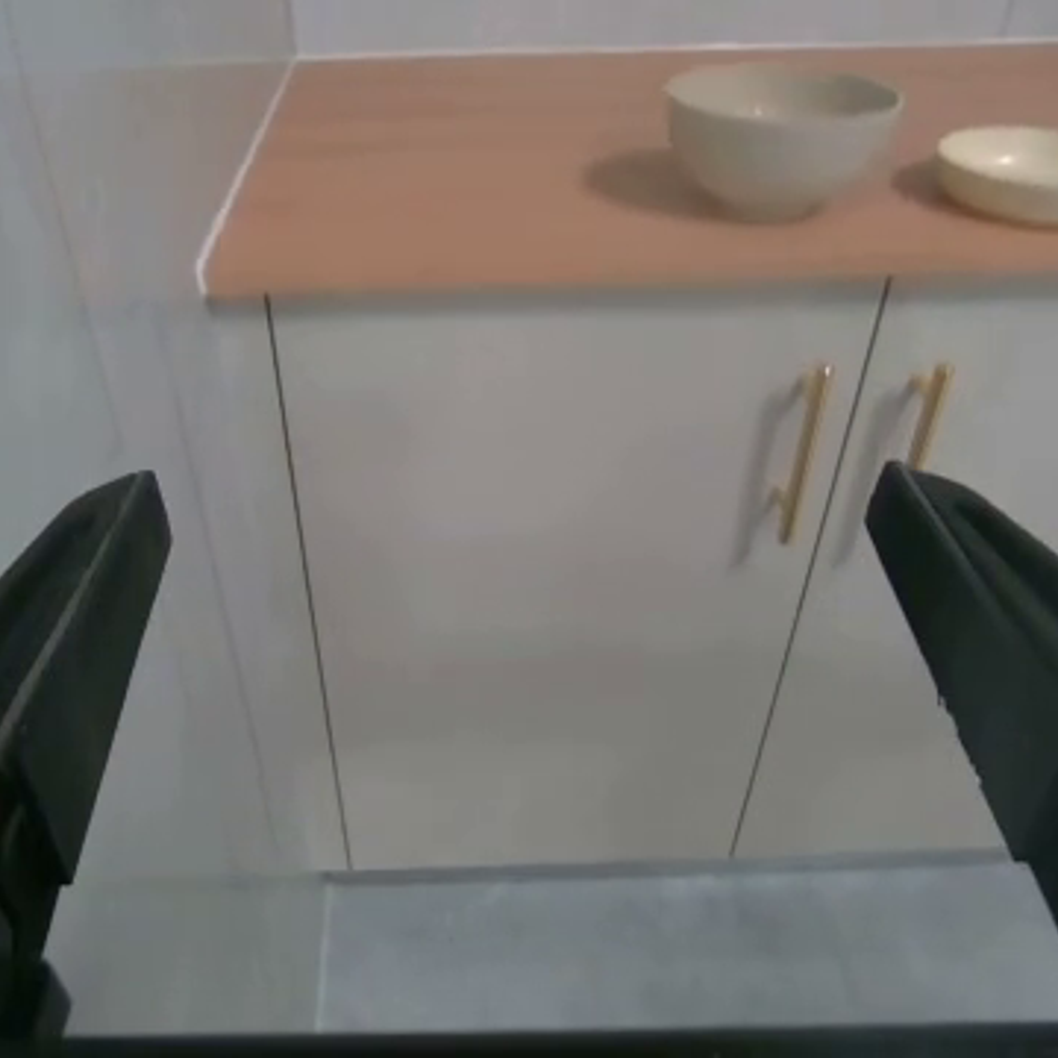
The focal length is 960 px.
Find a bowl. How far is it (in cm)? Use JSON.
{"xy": [783, 136], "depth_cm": 53.5}
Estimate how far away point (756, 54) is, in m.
1.02
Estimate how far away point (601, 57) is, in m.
1.00
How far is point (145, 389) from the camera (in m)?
0.45
